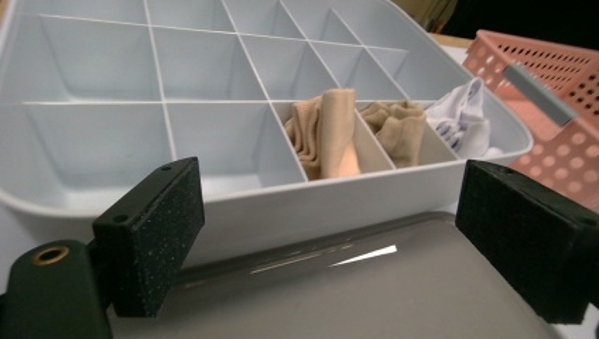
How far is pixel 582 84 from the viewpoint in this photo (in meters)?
0.48

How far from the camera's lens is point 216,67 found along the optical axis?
24.6cm

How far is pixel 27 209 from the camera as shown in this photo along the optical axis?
3.51 inches

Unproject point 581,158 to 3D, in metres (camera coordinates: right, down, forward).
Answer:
(0.249, -0.009, 0.267)

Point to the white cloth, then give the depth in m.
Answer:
(464, 117), 0.239 m

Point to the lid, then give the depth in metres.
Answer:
(339,290), 0.180 metres

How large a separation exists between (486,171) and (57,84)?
247 mm

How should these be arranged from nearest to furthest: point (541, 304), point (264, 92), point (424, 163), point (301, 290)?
point (541, 304) < point (301, 290) < point (264, 92) < point (424, 163)

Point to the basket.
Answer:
[558, 91]

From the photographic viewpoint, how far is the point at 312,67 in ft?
0.84

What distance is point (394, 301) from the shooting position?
0.615ft

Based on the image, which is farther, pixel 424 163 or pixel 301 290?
pixel 424 163

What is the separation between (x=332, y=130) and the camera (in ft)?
0.59

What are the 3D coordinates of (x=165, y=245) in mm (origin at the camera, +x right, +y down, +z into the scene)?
(-33, 19, 76)

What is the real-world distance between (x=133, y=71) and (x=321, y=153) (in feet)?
0.50

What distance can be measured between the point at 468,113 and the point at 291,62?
15.2 cm

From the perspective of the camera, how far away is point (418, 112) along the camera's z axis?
0.649 ft

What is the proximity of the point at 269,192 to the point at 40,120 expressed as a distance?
117mm

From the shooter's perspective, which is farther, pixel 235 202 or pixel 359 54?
pixel 359 54

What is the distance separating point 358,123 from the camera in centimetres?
21.0
